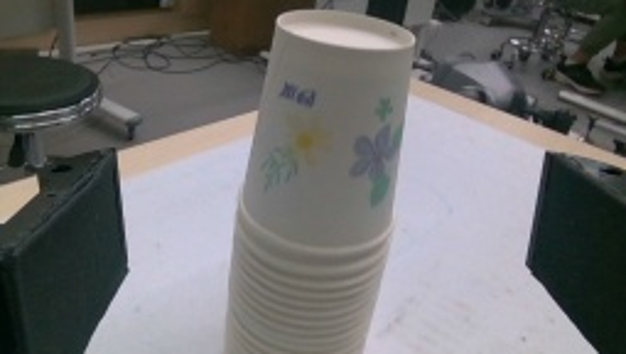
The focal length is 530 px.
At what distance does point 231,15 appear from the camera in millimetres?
2611

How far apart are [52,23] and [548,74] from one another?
2.574 meters

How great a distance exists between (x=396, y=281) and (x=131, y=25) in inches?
102.14

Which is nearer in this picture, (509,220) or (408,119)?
(509,220)

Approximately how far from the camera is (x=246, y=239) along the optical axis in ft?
0.741

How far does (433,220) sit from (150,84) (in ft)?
6.492

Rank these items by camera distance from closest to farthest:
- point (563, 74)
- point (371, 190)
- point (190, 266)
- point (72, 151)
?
point (371, 190) → point (190, 266) → point (72, 151) → point (563, 74)

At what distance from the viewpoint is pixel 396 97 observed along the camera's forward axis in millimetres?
198

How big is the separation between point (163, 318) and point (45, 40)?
2338 millimetres

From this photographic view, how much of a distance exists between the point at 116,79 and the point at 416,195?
2.015 metres

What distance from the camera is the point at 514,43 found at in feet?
11.000

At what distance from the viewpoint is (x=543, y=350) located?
1.111ft

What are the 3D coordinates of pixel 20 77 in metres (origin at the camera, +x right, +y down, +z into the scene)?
(-0.617, -0.210, 1.084)

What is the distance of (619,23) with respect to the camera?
2728 millimetres

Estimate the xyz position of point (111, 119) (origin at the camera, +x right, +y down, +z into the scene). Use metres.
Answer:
(-0.700, -0.200, 1.810)

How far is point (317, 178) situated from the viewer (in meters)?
0.201

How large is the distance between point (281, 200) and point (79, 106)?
3.209 feet

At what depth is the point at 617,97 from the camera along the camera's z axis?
284.1 centimetres

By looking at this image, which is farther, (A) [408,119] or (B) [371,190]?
(A) [408,119]

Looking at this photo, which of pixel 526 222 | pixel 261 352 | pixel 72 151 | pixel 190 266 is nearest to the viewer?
pixel 261 352

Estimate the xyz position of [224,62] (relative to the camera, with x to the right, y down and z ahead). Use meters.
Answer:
(-0.432, -0.556, 2.572)

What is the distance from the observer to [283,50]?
0.630ft
